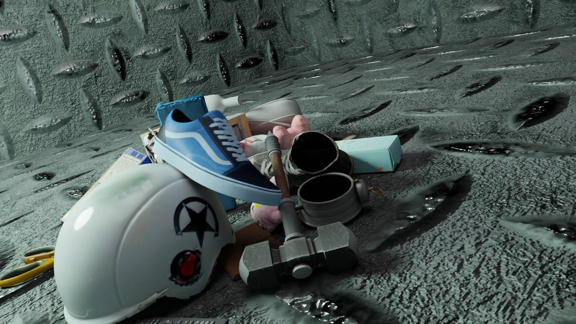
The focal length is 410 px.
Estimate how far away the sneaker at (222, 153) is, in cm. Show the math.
Opposite edges: (165, 118), (281, 198)
Physical size parallel to the image plane ≈ 20.2 cm
Apparent size = √((281 - 165)² + (198 - 118)²) = 141 px
Depth = focal length · physical size / apparent size = 410 · 20.2 / 141 = 58.7 cm
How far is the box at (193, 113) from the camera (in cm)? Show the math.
Opposite edges: (192, 96), (226, 211)
Physical size parallel to the image plane ≈ 22.3 cm
Apparent size = √((226 - 192)² + (211 - 96)²) = 120 px
Depth = focal length · physical size / apparent size = 410 · 22.3 / 120 = 76.2 cm
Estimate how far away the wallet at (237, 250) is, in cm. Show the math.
Opposite edges: (220, 265), (264, 229)
Physical size parallel to the image plane ≈ 8.5 cm
Apparent size = √((264 - 220)² + (265 - 229)²) = 57 px
Depth = focal length · physical size / apparent size = 410 · 8.5 / 57 = 61.1 cm
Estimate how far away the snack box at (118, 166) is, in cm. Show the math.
Opposite edges: (60, 220), (149, 159)
Physical size parallel to the image plane ≈ 22.5 cm
Apparent size = √((149 - 60)² + (220 - 159)²) = 108 px
Depth = focal length · physical size / apparent size = 410 · 22.5 / 108 = 85.4 cm
